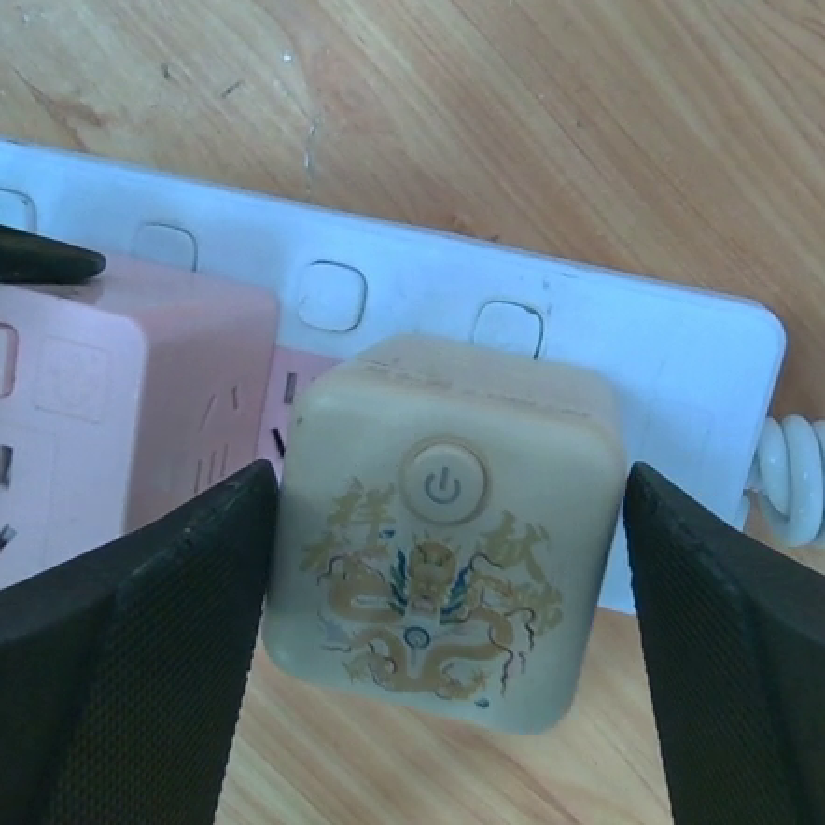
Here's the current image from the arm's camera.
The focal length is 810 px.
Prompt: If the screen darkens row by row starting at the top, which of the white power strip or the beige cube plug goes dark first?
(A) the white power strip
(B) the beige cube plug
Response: A

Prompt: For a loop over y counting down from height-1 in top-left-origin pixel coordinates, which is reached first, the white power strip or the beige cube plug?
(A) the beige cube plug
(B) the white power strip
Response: A

